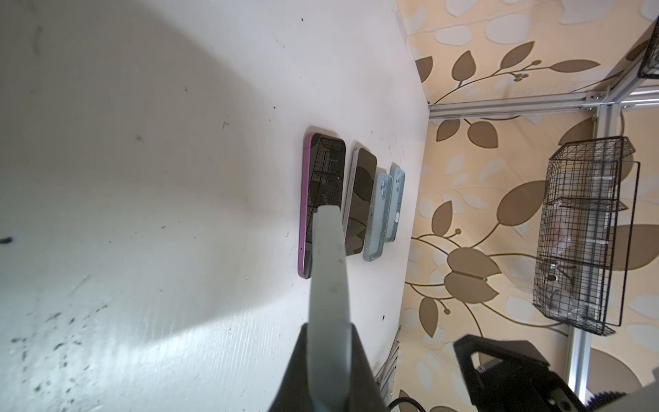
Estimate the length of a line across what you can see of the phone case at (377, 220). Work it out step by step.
Physical span ≈ 15.7 cm
Edge pixels: (371, 261), (385, 174)
Span in pixels = sqrt((385 - 371)^2 + (261 - 174)^2) = 88 px
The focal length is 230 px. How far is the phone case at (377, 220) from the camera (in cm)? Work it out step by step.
Distance = focal length * physical span / span in pixels = 230 * 15.7 / 88 = 41.0 cm
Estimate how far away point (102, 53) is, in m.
0.105
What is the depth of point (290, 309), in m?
0.244
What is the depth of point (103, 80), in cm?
10.6
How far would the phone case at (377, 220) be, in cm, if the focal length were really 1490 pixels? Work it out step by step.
Distance = focal length * physical span / span in pixels = 1490 * 15.7 / 88 = 265.8 cm
